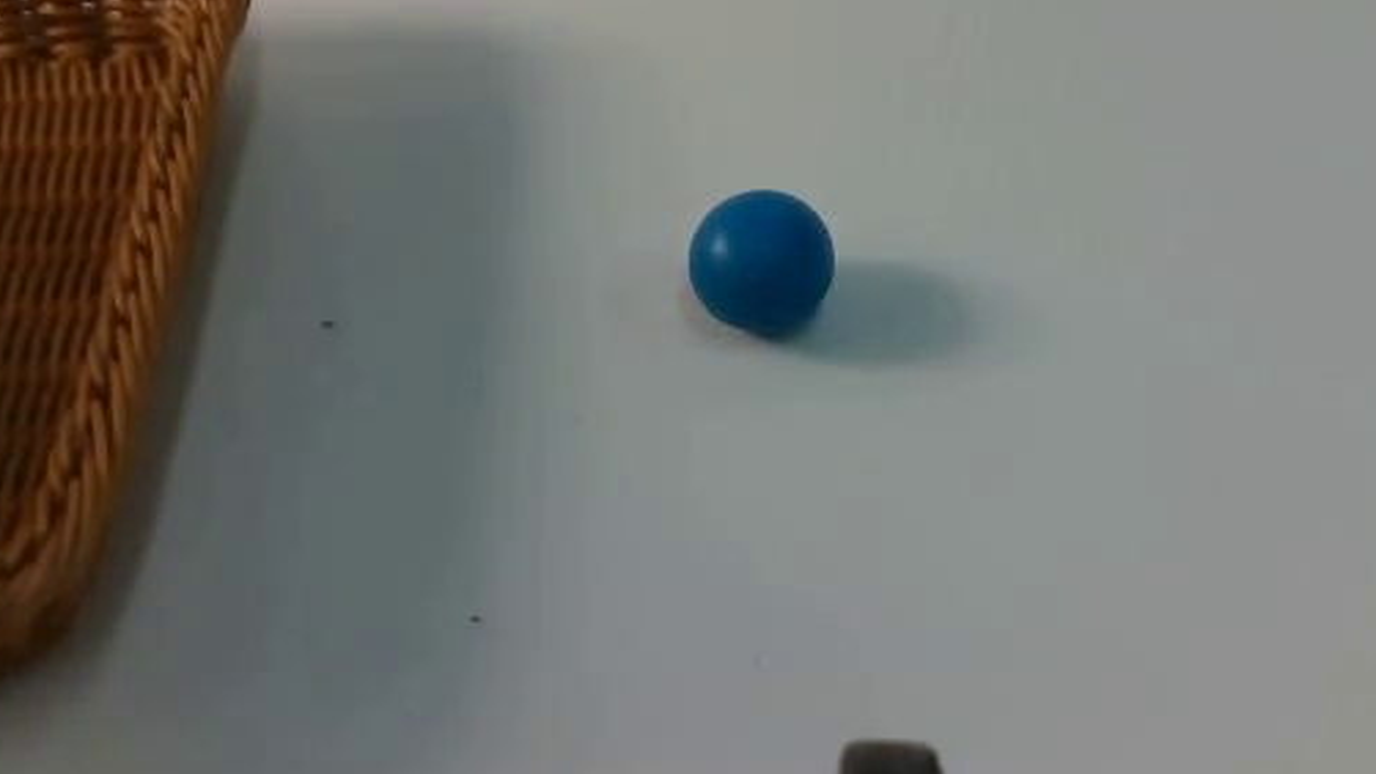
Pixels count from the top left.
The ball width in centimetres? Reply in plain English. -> Side to side, the width of the ball is about 4.4 cm.
